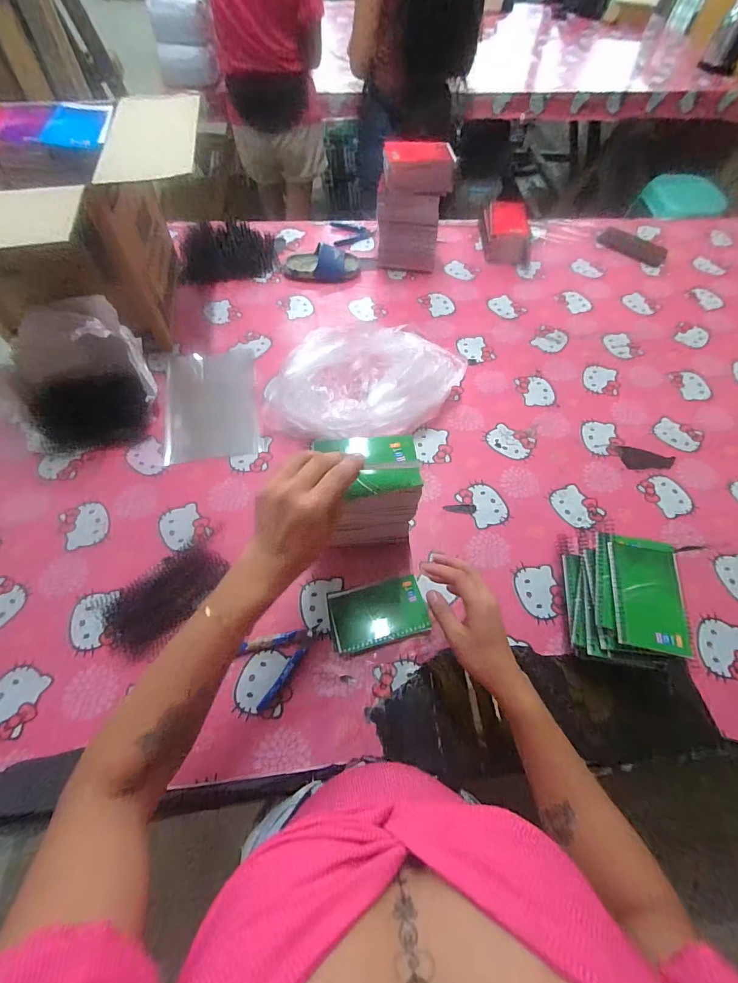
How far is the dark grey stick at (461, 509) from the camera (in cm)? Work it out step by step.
Endpoints: (444, 506), (475, 511)
Real size ≈ 5.1 cm
Size in the image = √((475 − 444)² + (511 − 506)²) = 31 px
Focal length ≈ 400 px
Depth = focal length × real size / size in the image = 400 × 5.1 / 31 = 65.8 cm
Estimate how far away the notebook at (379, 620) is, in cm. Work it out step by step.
Endpoints: (330, 630), (427, 605)
Real size ≈ 14.3 cm
Size in the image = √((427 − 330)² + (630 − 605)²) = 100 px
Depth = focal length × real size / size in the image = 400 × 14.3 / 100 = 57.2 cm
